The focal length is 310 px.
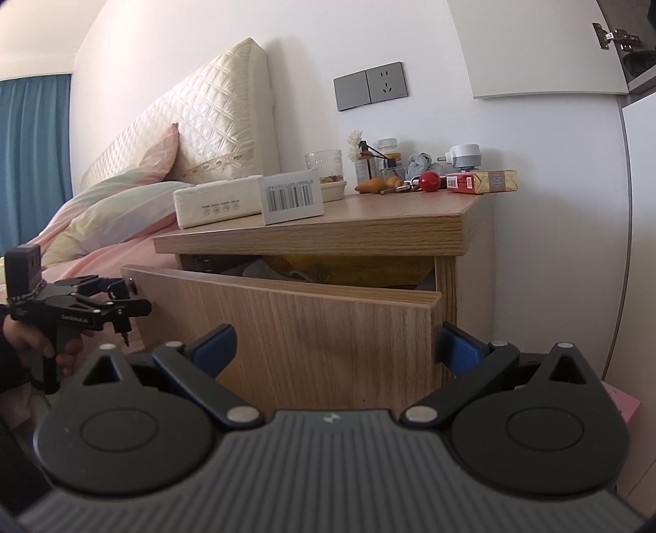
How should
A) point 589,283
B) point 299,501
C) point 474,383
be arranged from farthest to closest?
point 589,283 > point 474,383 > point 299,501

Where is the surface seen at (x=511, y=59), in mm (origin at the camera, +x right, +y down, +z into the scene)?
(343, -373, 422)

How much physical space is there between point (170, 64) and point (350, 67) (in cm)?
83.4

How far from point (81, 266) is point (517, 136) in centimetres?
81.6

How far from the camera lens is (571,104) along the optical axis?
1.310 ft

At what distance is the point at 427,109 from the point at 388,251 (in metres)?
0.505

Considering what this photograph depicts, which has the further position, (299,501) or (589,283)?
(589,283)

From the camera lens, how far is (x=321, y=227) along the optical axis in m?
0.213

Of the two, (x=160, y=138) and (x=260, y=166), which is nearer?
(x=260, y=166)

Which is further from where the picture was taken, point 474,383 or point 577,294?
point 577,294

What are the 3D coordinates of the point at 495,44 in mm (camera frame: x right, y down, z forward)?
(318, -408, 426)

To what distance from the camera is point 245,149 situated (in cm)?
68.3

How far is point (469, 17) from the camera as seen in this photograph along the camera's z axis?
1.407 ft

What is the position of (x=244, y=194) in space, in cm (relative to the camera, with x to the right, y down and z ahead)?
(-12.6, -8.5, 42.0)

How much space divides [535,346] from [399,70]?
687 millimetres

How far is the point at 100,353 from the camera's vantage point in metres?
0.069

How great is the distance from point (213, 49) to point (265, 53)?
0.903 ft

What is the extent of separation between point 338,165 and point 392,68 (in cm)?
25.9

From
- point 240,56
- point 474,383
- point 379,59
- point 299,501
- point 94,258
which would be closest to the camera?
point 299,501

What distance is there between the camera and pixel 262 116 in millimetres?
702

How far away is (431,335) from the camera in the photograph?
11.2 centimetres

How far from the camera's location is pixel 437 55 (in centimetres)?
51.4

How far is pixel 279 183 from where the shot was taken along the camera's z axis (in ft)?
0.780
